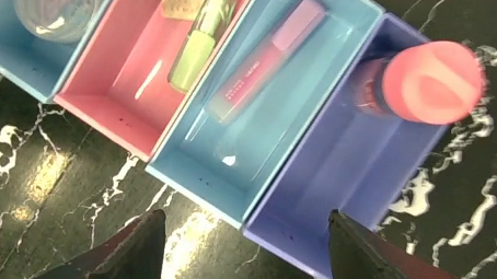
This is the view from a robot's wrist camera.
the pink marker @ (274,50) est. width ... 2 cm
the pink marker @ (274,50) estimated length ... 11 cm
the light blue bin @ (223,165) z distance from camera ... 35 cm
